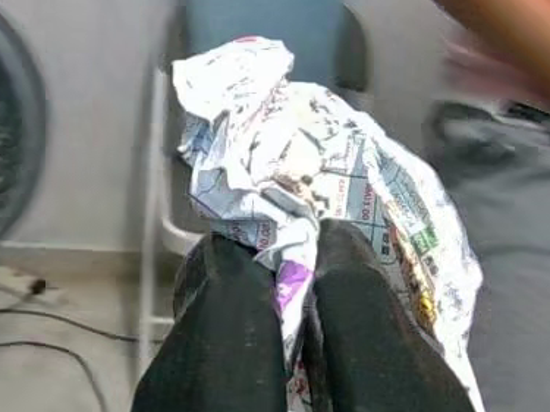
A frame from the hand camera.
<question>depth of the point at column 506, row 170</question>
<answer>The camera is 21.7 in from the point at column 506, row 170.</answer>
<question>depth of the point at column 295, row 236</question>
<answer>The camera is 3.2 in from the point at column 295, row 236.</answer>
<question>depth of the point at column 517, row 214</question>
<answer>The camera is 20.7 in from the point at column 517, row 214.</answer>
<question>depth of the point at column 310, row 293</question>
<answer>The camera is 3.0 in from the point at column 310, row 293.</answer>
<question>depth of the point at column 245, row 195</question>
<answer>The camera is 3.3 in from the point at column 245, row 195.</answer>
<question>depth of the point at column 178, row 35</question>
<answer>The camera is 41.3 in from the point at column 178, row 35.</answer>
